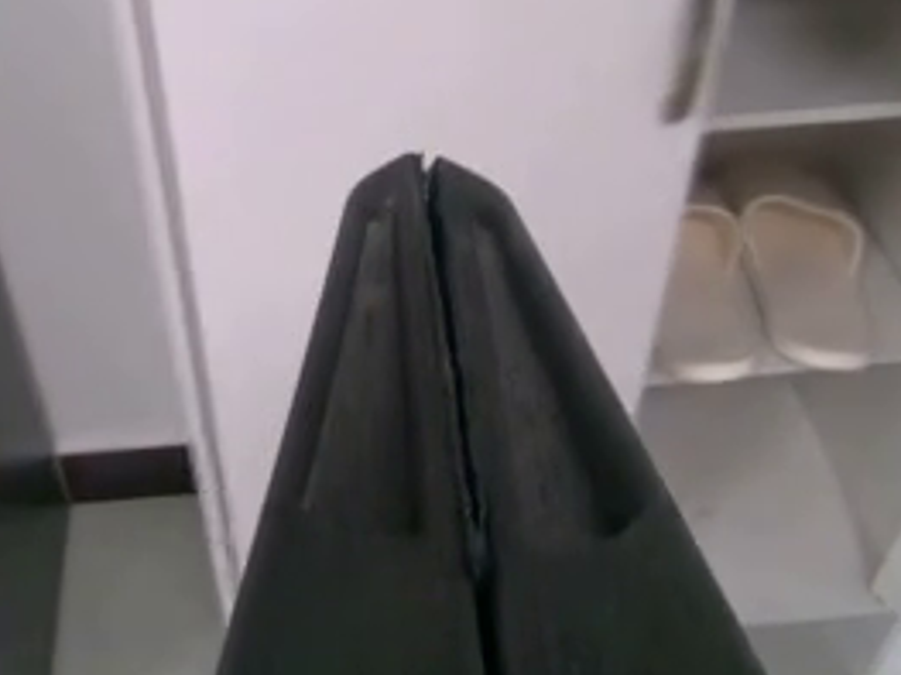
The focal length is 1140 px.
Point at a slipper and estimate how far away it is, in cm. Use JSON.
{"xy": [799, 227], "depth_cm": 80.3}
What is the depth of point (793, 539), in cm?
88.4
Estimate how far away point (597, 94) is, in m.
0.48
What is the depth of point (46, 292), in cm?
90.9
